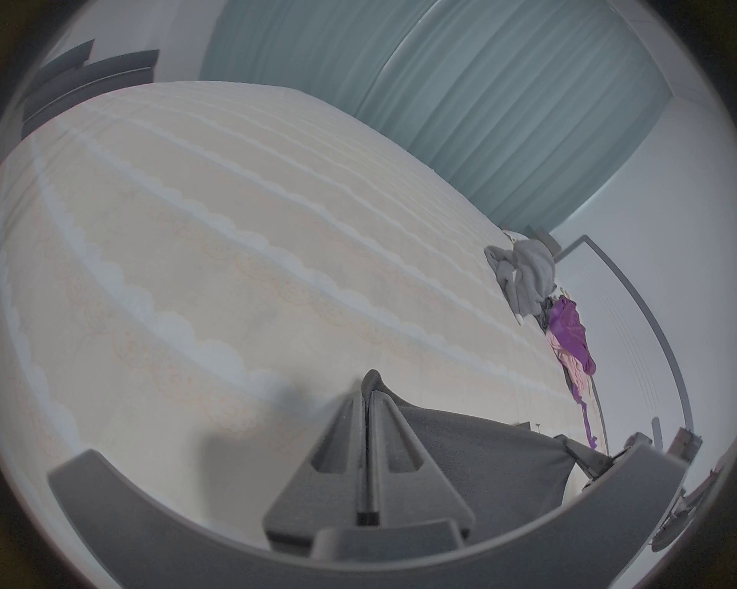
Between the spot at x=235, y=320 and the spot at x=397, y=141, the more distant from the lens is the spot at x=397, y=141.
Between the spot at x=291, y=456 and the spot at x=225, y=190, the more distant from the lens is the spot at x=225, y=190.
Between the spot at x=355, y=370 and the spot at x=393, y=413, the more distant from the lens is the spot at x=355, y=370.
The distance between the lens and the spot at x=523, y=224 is 1317 mm.
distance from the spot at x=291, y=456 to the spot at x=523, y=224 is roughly 1920 mm
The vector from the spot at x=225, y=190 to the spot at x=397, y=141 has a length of 1411 mm.
